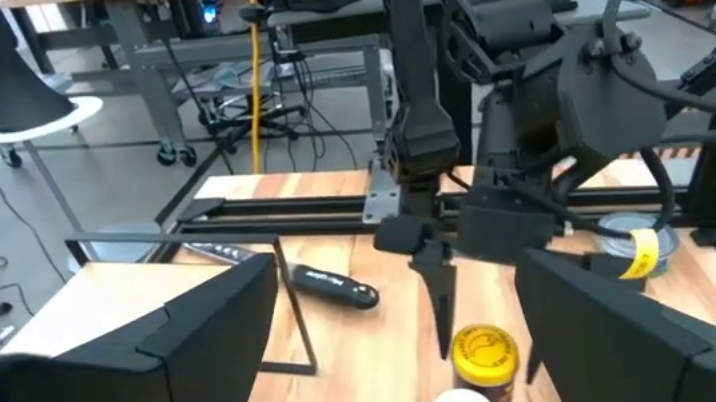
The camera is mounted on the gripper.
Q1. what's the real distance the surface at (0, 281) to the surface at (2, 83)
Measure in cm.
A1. approximately 88.5cm

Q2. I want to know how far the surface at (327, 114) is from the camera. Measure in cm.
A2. approximately 291.1cm

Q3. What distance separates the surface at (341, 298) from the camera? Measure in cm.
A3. approximately 51.8cm

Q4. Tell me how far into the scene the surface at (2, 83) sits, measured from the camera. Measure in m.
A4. approximately 1.493m

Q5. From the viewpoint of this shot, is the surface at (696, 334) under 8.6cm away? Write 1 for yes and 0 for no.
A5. 1

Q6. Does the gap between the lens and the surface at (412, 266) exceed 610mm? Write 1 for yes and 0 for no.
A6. 0

